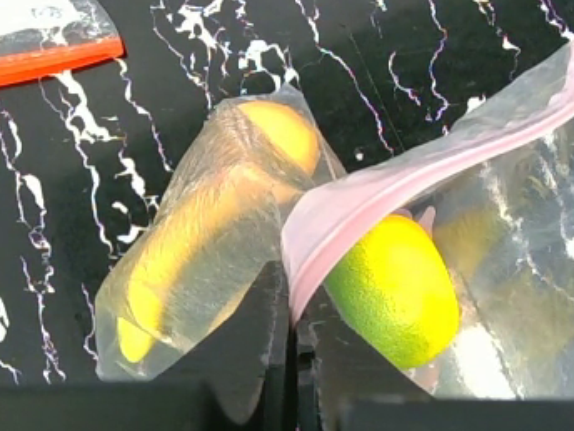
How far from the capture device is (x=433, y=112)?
0.427 m

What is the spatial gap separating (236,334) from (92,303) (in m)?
0.365

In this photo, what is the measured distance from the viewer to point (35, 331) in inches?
17.60

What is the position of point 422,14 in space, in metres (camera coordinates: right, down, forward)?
(0.092, -0.136, 0.435)

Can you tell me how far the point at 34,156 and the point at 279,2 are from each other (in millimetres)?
203

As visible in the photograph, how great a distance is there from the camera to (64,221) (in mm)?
453

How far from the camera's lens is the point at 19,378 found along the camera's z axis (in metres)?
0.445

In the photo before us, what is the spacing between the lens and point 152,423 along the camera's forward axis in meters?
0.034

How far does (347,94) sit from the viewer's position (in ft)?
1.431

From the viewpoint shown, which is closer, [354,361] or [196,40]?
[354,361]

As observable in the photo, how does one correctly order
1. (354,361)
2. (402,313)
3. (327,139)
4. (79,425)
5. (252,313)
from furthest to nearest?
(327,139) > (402,313) > (252,313) > (354,361) > (79,425)

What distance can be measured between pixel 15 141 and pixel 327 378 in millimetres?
433

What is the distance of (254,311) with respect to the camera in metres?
0.115

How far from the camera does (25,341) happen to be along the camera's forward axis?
1.468 ft

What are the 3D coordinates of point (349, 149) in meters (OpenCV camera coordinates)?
(0.042, -0.044, 0.431)

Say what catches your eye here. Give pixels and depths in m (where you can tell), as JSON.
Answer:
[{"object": "zipper", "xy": [476, 154]}, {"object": "yellow-green fruit", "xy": [391, 289], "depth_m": 0.202}]

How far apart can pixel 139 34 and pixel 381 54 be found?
17.1 cm

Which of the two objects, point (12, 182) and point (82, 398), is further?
point (12, 182)
